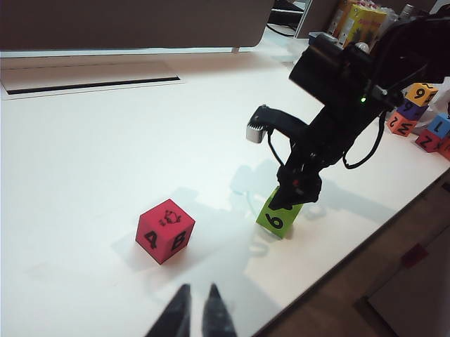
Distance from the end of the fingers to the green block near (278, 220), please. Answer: I estimate 40.5 cm.
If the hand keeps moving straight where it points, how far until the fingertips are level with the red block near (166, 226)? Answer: 24.6 cm ahead.
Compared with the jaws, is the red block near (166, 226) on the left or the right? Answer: Left!
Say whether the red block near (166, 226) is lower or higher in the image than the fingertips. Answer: In the image, the red block near (166, 226) appears higher than the fingertips.
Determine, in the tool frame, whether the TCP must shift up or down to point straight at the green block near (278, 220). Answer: Move the gripper down.
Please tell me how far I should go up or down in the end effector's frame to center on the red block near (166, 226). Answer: The gripper should go 17.4 cm down.
